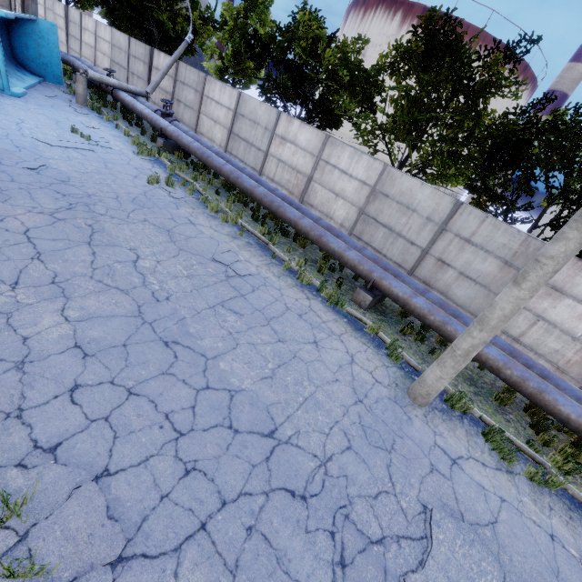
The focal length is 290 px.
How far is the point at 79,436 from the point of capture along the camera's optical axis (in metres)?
3.52

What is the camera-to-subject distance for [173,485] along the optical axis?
3484mm

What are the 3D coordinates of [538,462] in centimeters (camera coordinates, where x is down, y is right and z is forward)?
(370, 535, 628)

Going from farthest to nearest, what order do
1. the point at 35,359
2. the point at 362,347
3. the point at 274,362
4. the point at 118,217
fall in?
the point at 118,217
the point at 362,347
the point at 274,362
the point at 35,359

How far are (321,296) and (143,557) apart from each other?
6.70 m

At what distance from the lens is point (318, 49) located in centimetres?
1460

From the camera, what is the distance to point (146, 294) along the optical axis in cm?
591

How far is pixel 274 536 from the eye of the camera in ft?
11.4

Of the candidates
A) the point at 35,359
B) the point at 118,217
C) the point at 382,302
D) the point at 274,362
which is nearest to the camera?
the point at 35,359

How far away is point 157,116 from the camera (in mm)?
14109

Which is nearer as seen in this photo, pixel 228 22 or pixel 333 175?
pixel 333 175

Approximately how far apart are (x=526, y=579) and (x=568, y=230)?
5.14 metres

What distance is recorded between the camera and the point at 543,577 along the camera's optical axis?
4.30 meters

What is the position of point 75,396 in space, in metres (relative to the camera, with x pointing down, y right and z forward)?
(1.40, -2.86, 3.87)

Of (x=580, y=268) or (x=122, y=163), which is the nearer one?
(x=580, y=268)

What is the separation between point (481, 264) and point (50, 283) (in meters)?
11.2

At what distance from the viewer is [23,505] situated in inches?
111

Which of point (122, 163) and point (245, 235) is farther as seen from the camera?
point (122, 163)

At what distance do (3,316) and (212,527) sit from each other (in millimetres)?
4277

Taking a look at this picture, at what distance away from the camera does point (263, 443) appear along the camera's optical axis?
432cm

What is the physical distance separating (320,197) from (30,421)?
11553mm

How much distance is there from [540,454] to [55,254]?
11.3 meters

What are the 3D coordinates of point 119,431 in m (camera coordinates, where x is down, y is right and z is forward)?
(1.80, -2.20, 3.73)
